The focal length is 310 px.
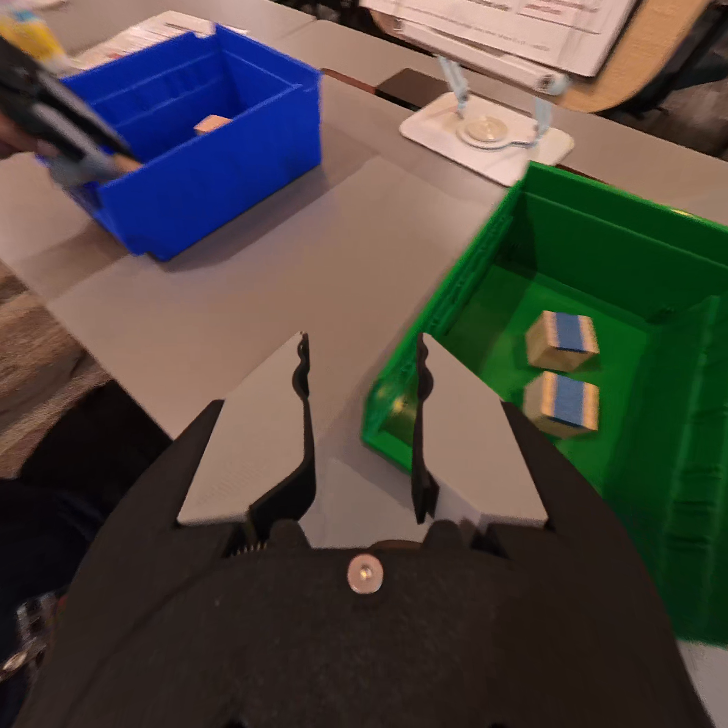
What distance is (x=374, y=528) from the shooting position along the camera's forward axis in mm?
243

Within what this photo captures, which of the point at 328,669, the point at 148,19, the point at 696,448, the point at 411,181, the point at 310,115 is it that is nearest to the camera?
the point at 328,669

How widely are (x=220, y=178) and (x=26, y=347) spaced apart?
4.697 feet

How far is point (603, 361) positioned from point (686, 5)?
0.937 ft

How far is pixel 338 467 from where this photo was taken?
10.37 inches

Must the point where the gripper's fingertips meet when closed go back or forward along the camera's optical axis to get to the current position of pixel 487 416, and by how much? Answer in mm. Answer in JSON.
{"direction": "back", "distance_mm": 66}

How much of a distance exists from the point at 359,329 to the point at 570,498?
0.271m

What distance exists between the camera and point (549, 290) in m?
0.343

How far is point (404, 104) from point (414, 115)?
0.058 m

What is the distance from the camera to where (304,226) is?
15.41 inches

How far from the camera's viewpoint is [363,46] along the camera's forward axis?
0.609 meters

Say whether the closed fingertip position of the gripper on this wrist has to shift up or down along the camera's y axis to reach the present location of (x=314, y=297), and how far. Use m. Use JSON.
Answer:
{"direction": "up", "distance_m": 0.061}

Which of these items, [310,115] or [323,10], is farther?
[323,10]

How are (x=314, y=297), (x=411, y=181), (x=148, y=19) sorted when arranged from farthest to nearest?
(x=148, y=19) → (x=411, y=181) → (x=314, y=297)

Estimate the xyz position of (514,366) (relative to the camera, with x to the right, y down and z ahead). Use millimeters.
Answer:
(149, 3, 302)

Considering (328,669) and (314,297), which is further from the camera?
(314,297)

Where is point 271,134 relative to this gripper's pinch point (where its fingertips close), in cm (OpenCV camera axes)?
(-10.8, -25.2, 20.3)

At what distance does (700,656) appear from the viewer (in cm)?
20.7

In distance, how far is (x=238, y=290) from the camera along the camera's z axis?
1.137 feet

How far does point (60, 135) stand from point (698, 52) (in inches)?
68.94

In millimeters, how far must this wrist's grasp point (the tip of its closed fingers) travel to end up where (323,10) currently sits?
3685

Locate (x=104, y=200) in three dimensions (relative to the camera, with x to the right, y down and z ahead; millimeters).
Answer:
(-234, -147, 275)

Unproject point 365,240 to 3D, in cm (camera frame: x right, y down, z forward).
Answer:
(0.2, -15.3, 37.9)

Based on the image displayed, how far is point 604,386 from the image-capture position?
0.962 feet

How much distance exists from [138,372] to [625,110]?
5.911 feet

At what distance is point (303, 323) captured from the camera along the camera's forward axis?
1.075 ft

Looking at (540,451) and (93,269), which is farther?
(93,269)
